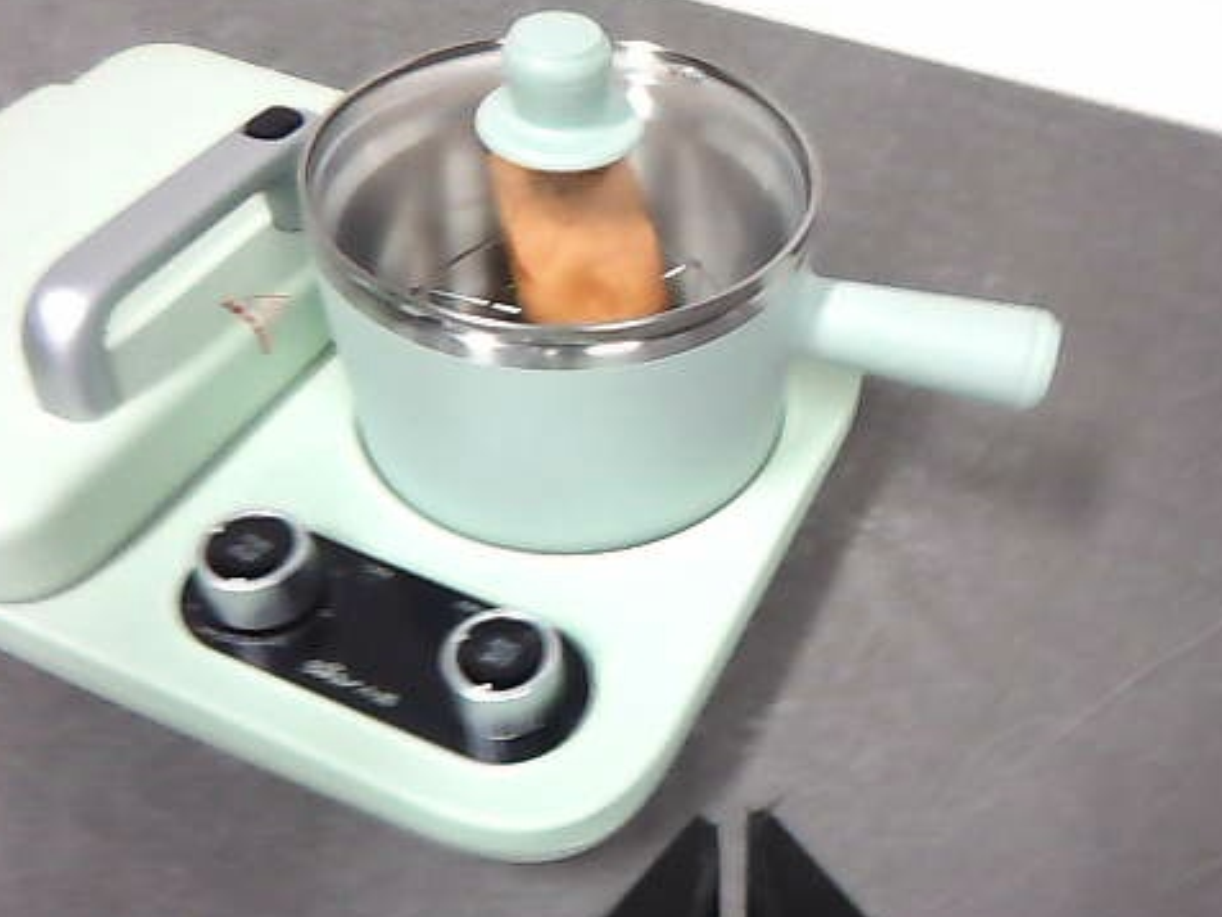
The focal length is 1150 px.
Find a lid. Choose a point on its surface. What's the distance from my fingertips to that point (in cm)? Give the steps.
Where the fingertips would meet: at (735, 854), depth ≈ 12.3 cm
Lid: at (394, 181), depth ≈ 37.6 cm
Ahead = object depth - fingertip depth = 37.6 - 12.3 = 25.3 cm
Right of the fingertips ≈ -10.9 cm
Down from the fingertips ≈ -15.8 cm
Straight-line distance = √(ahead² + right² + down²) = √(25.3² + (-10.9)² + (-15.8)²) = 31.8 cm
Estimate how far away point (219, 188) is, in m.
0.371
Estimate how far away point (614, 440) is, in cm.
33.8
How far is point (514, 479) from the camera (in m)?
0.348
